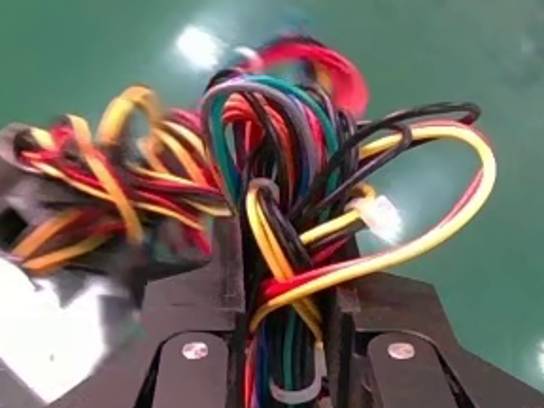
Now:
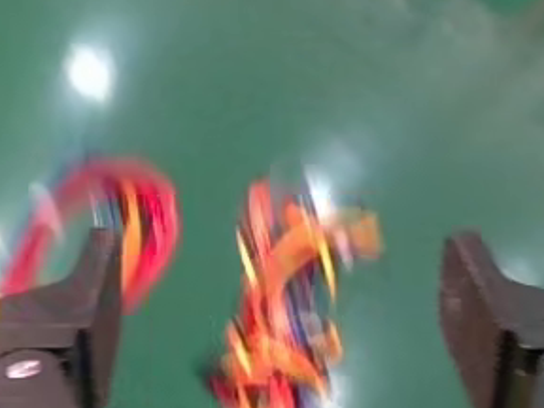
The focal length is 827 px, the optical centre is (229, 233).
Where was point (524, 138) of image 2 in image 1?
out of view
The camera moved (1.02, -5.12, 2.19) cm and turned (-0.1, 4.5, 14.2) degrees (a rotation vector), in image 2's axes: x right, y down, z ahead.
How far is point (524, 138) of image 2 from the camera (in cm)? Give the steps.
In image 1: out of view, so can't triangulate
Depth ~ 238.7 cm
